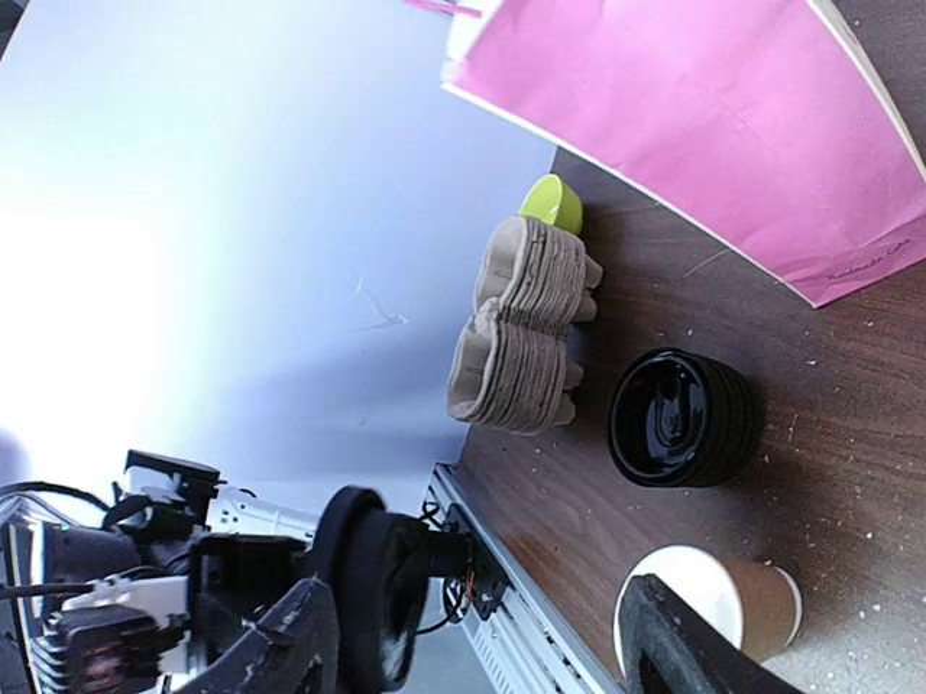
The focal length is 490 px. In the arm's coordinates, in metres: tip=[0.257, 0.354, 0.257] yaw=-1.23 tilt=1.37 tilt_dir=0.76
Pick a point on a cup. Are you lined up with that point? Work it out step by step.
Cup: at (747, 599)
Where the gripper would land if lowered straight down: (887, 572)
Gap right in the image ≈ -0.045 m
Gap up in the image ≈ 0.008 m, after correcting for the viewing angle (in raw pixels, the point is below the landing spot)
Image right, in the arm's axes = (cos(yaw), sin(yaw)) = (cos(-1.23), sin(-1.23)) = (0.334, -0.942)
Image up, in the arm's axes = (-sin(yaw), cos(yaw)) = (0.942, 0.334)
Move = gap right × image right + gap up × image up = -0.045 × (0.334, -0.942) + 0.008 × (0.942, 0.334) = (-0.007, 0.045) m
New position = tip + move = (0.257, 0.354) + (-0.007, 0.045) = (0.250, 0.399) m
Length of the move = √((-0.007)² + 0.045²) = 0.046 m
Lined up (within 0.02 m)? 0.046 ≥ 0.02, so no
